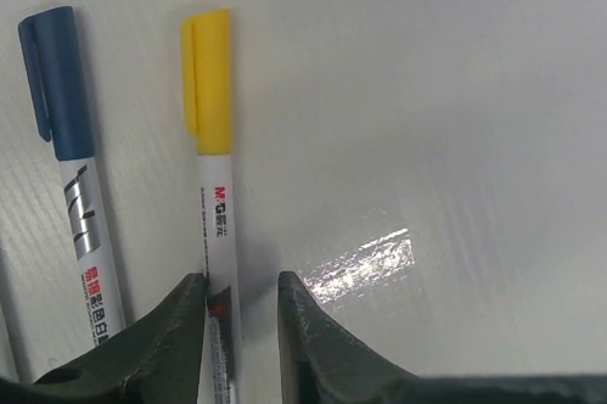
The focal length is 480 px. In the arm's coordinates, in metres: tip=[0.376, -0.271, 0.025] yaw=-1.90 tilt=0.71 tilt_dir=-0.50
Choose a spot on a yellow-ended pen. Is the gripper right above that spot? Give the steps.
Yellow-ended pen: at (206, 40)
Spot straight below the gripper: (241, 282)
Gap right in the image ≈ -0.010 m
Gap up in the image ≈ 0.072 m
Image right, in the arm's axes = (cos(yaw), sin(yaw)) = (cos(-1.90), sin(-1.90)) = (-0.323, -0.946)
Image up, in the arm's axes = (-sin(yaw), cos(yaw)) = (0.946, -0.323)
Move = gap right × image right + gap up × image up = -0.010 × (-0.323, -0.946) + 0.072 × (0.946, -0.323) = (0.071, -0.014) m
Target = tip + move = (0.376, -0.271) + (0.071, -0.014) = (0.447, -0.285) m
Distance to move = √(0.071² + (-0.014)²) = 0.072 m
Lined up (within 0.02 m)? 0.072 ≥ 0.02, so no
